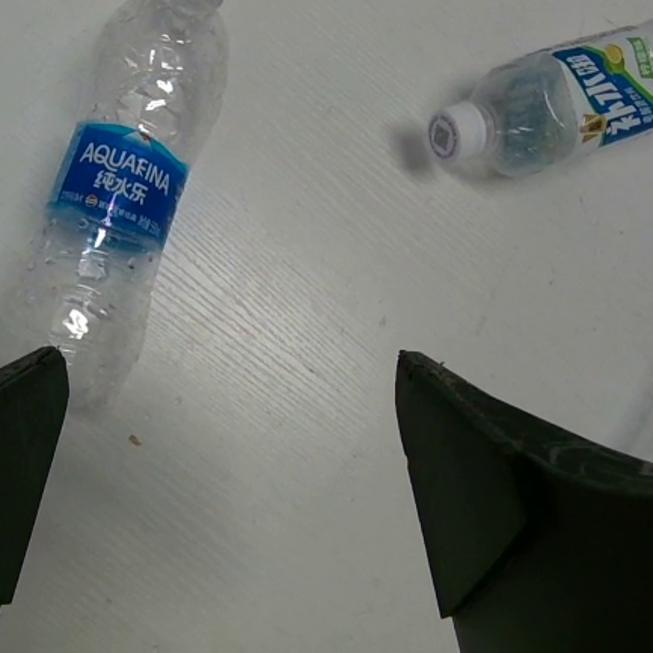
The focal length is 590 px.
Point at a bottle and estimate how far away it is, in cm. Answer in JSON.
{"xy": [573, 98], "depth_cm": 30.7}
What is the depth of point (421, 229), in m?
0.35
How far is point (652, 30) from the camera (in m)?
0.33
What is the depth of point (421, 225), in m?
0.35
